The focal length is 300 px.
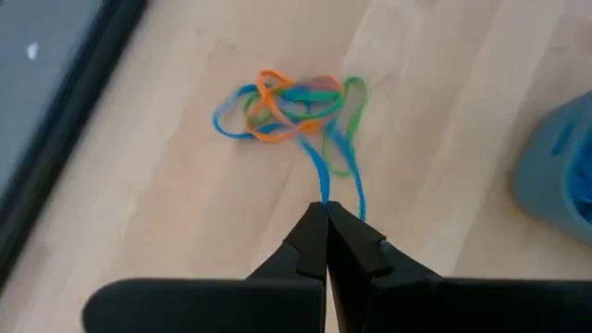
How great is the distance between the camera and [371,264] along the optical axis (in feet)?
0.210

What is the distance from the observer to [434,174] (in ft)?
0.748

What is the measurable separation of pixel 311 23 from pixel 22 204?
0.837 feet

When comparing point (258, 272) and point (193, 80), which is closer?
point (258, 272)

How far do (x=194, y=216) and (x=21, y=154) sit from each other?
14.1cm

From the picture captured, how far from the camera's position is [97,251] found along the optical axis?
0.229m

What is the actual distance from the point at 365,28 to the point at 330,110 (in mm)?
72

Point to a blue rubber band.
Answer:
(323,176)

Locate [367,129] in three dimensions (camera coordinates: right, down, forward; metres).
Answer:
(0.053, -0.031, 0.231)

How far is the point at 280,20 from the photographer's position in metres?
0.236

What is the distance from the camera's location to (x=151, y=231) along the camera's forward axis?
0.751 feet

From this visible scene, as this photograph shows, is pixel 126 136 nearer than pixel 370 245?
No

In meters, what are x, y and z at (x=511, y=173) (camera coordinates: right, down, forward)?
(0.163, 0.003, 0.227)

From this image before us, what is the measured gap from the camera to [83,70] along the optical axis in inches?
8.66

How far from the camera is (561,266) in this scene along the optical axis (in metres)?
0.222

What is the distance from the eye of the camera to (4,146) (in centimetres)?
22.9

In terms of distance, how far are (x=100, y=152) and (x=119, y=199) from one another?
0.040 m
